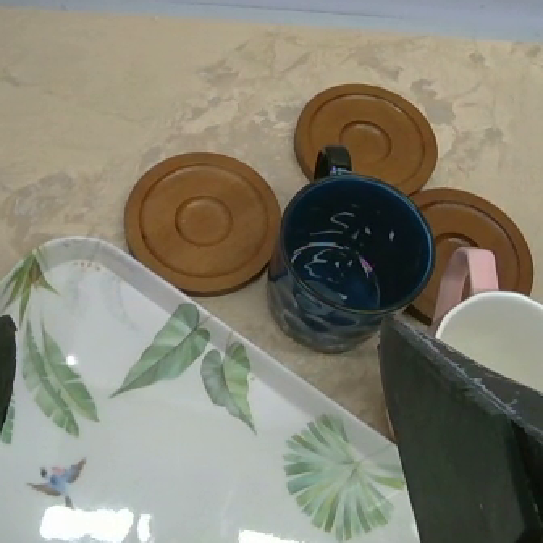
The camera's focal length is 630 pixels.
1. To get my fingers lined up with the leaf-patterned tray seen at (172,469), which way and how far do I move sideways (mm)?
left by 25 millimetres
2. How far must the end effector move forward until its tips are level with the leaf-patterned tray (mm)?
around 59 millimetres
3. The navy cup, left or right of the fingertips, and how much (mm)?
right by 91 millimetres
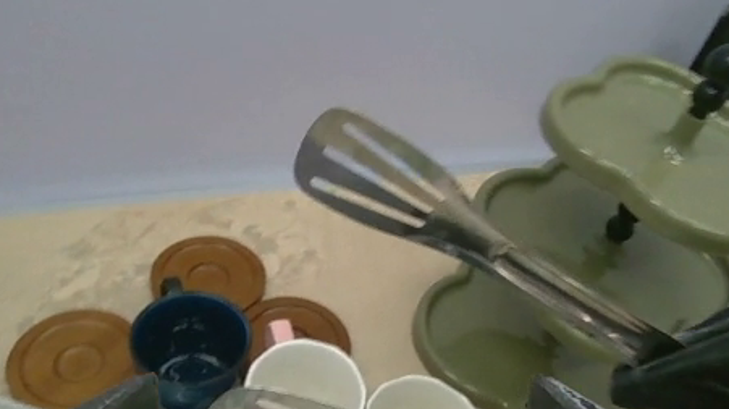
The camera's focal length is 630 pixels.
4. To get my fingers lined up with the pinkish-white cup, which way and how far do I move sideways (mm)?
left by 38 millimetres
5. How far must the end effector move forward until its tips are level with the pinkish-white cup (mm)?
around 179 millimetres
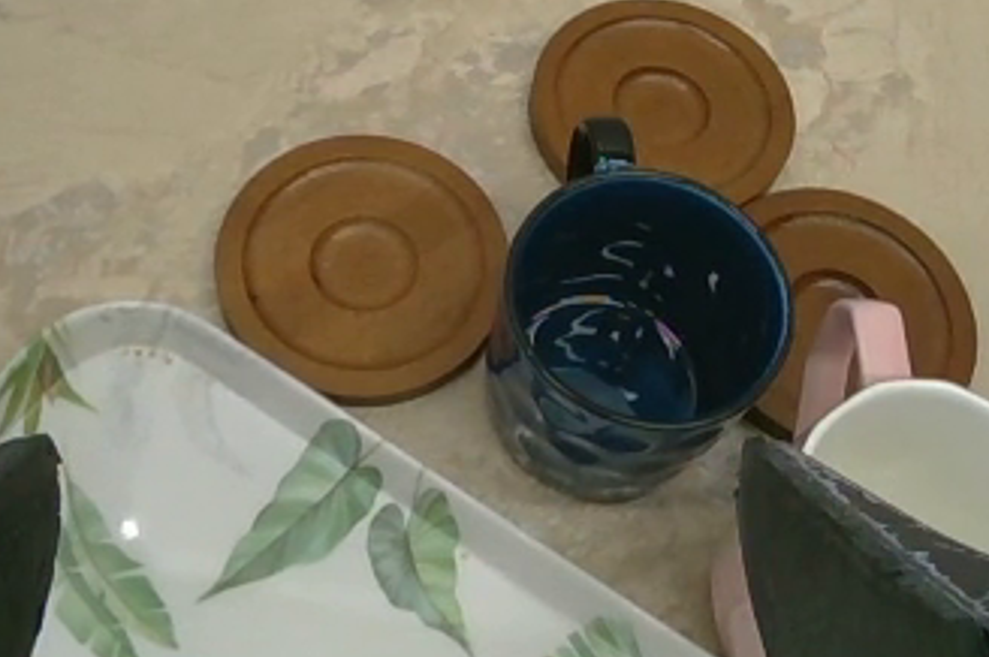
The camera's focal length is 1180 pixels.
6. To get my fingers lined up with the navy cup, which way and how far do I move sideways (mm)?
right by 73 millimetres
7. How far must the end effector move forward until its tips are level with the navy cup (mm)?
around 179 millimetres
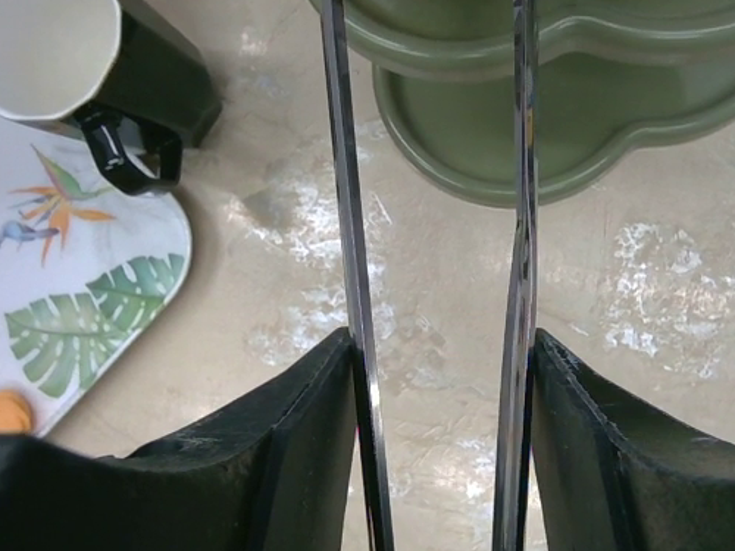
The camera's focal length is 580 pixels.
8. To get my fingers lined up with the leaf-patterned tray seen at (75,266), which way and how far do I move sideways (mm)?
left by 238 millimetres
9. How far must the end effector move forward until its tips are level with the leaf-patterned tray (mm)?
around 156 millimetres
